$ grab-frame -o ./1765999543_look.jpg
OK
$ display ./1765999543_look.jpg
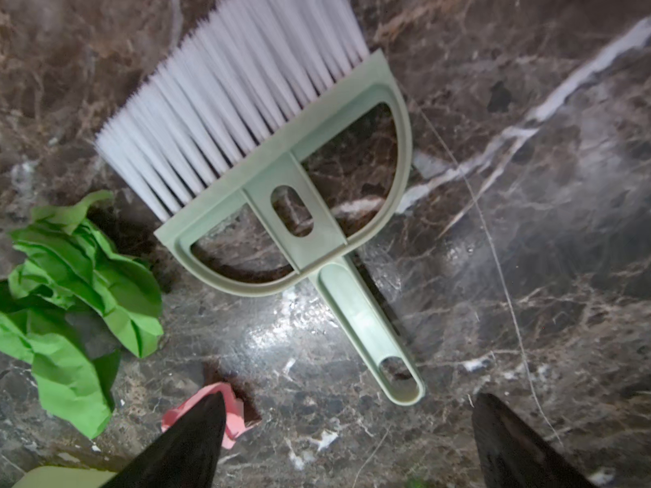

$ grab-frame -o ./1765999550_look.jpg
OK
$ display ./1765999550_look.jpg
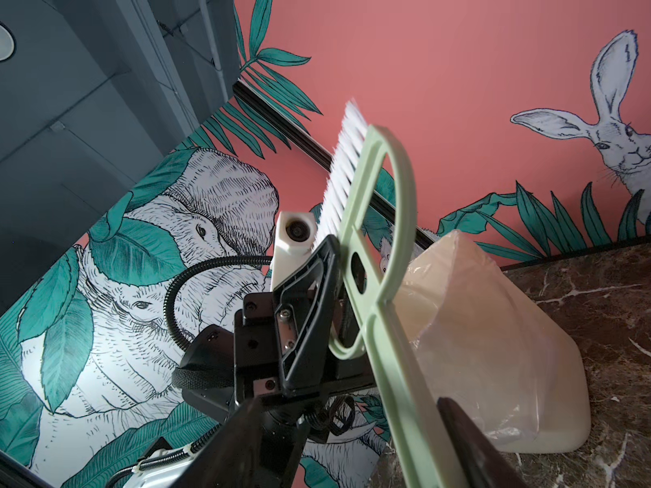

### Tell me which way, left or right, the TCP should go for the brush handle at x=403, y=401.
Pretty sure it's right.

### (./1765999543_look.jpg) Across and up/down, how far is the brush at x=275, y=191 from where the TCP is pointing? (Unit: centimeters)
3 cm to the left and 6 cm up to line up with the brush at x=275, y=191.

